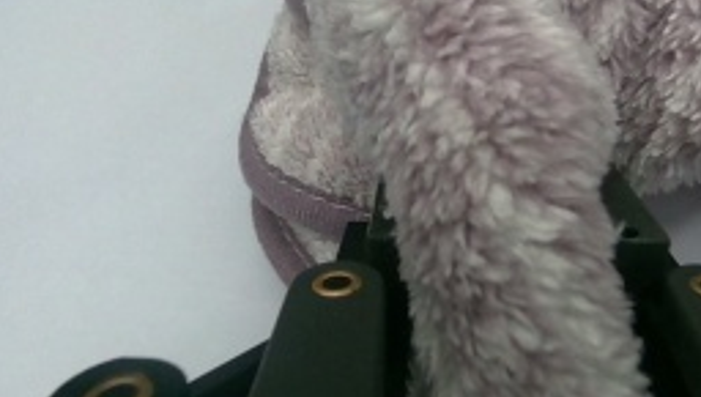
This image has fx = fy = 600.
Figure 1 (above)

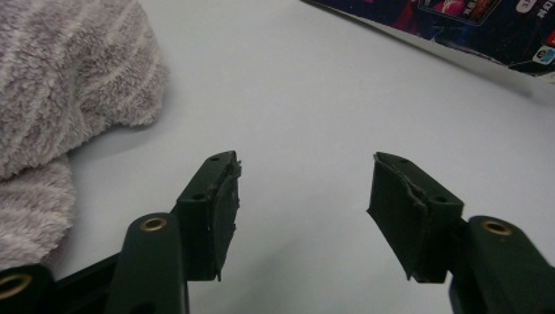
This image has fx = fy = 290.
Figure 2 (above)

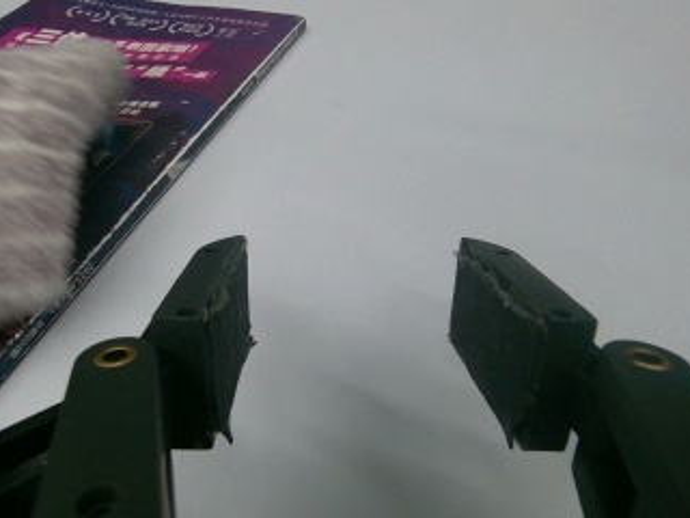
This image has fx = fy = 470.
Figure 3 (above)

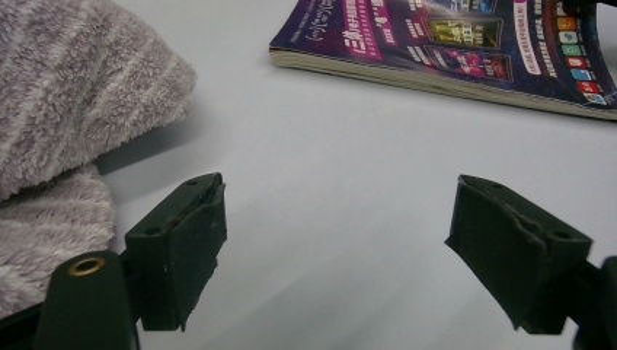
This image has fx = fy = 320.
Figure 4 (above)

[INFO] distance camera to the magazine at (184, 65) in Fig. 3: 24.1 centimetres.
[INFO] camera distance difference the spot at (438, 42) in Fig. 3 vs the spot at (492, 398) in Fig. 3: 17.3 centimetres.
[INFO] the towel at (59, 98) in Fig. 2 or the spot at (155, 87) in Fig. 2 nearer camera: The towel at (59, 98) in Fig. 2.
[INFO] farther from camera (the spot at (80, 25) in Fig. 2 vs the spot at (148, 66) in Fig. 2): The spot at (148, 66) in Fig. 2.
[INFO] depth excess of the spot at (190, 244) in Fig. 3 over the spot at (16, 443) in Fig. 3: 10.7 centimetres.
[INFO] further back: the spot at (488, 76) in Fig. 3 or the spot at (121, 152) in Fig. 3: The spot at (488, 76) in Fig. 3.
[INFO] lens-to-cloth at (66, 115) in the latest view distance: 12.2 centimetres.
